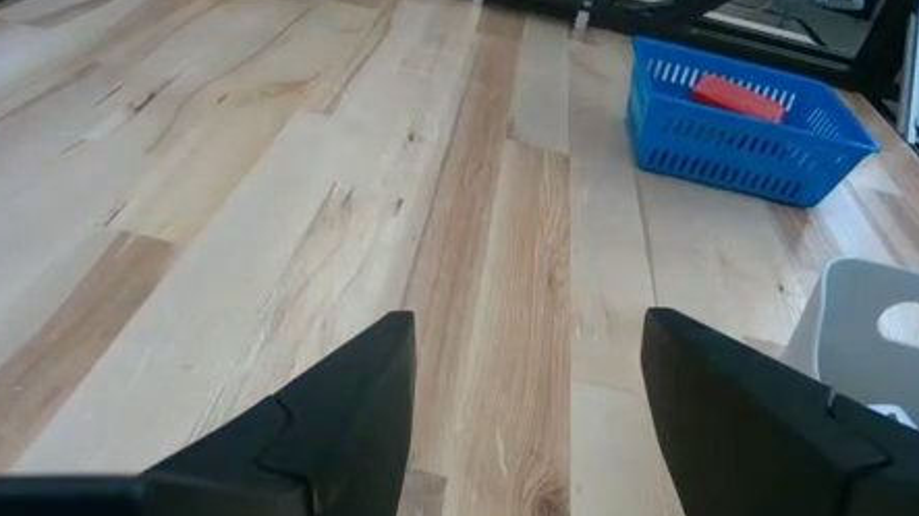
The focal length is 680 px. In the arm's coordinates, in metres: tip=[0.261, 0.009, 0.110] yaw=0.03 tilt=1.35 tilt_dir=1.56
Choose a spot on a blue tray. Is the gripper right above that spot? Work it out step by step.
Blue tray: at (785, 162)
Going straight down, the gripper lands: below the image
Error right in the image ≈ 0.214 m
Error up in the image ≈ 0.313 m
Image right, in the arm's axes = (cos(yaw), sin(yaw)) = (cos(0.03), sin(0.03)) = (1.000, 0.030)
Image up, in the arm's axes = (-sin(yaw), cos(yaw)) = (-0.030, 1.000)
Move = error right × image right + error up × image up = 0.214 × (1.000, 0.030) + 0.313 × (-0.030, 1.000) = (0.205, 0.319) m
New position = tip + move = (0.261, 0.009) + (0.205, 0.319) = (0.466, 0.328) m
Length of the move = √(0.205² + 0.319²) = 0.379 m
Lined up (within 0.02 m)? 0.379 ≥ 0.02, so no
